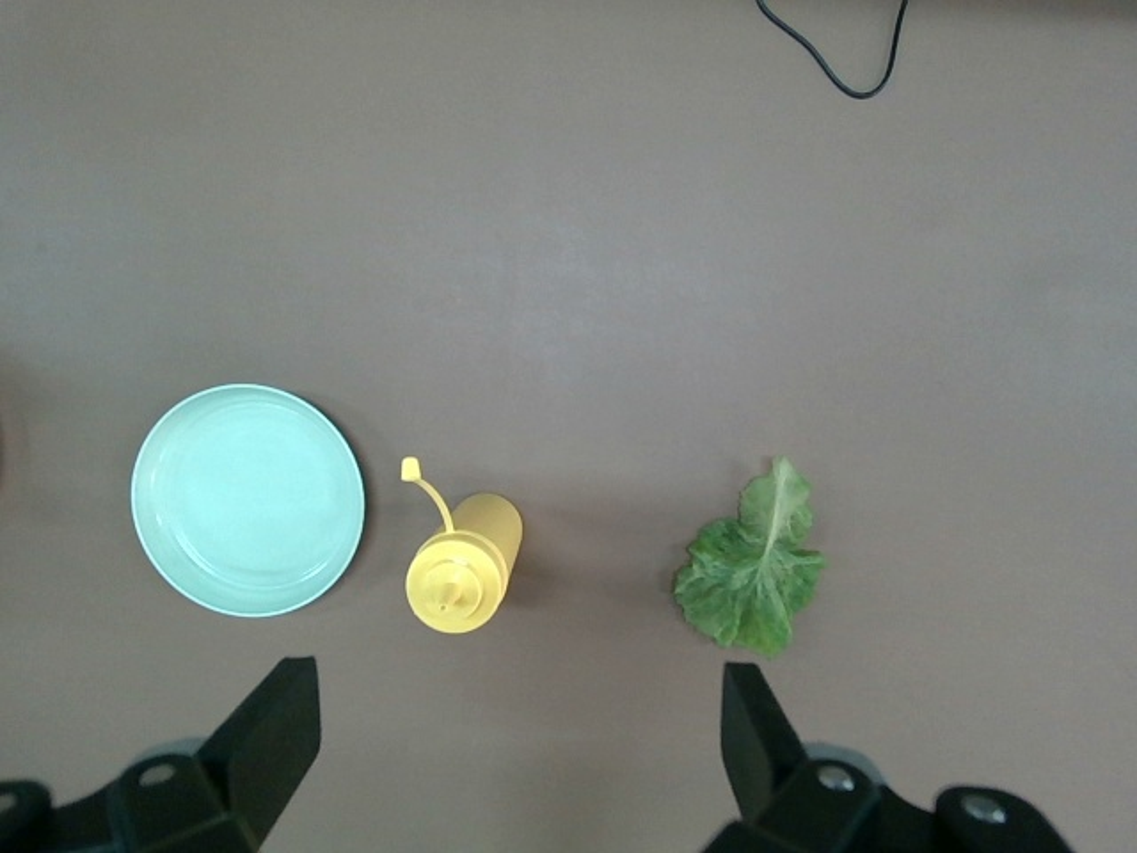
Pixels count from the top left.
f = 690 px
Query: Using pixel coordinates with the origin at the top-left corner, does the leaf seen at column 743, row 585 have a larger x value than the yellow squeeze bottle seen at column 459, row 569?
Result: Yes.
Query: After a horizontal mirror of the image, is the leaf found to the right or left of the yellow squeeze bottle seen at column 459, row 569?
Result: Left.
